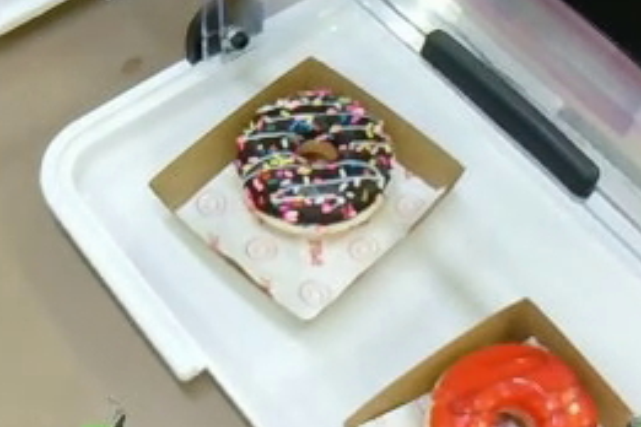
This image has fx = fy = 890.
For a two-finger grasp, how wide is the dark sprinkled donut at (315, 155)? 9.1 centimetres, roughly.
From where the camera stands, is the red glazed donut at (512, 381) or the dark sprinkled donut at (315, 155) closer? The red glazed donut, it seems.
